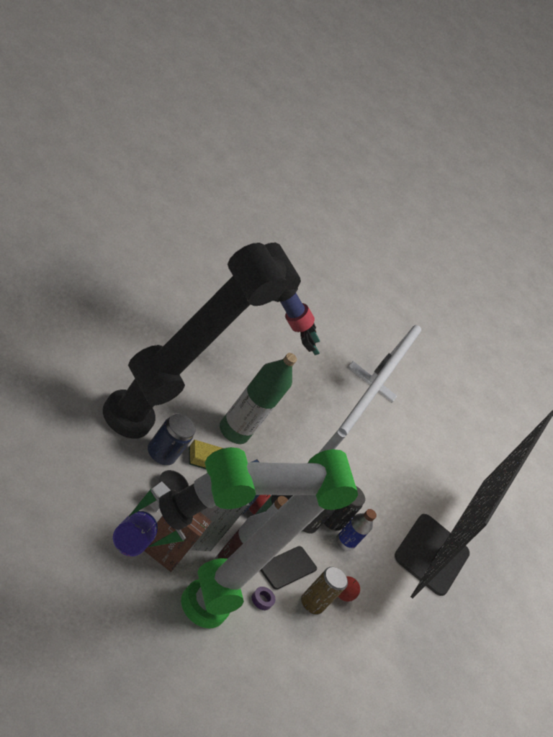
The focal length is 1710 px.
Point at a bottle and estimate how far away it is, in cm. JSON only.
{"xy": [258, 400], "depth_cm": 430.1}
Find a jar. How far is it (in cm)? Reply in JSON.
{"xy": [135, 533], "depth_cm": 363.4}
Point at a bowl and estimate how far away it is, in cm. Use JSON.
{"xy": [173, 480], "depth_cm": 422.0}
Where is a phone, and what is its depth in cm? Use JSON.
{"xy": [288, 568], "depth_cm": 421.9}
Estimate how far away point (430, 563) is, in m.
4.476
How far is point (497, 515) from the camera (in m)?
4.741
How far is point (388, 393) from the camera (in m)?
4.823
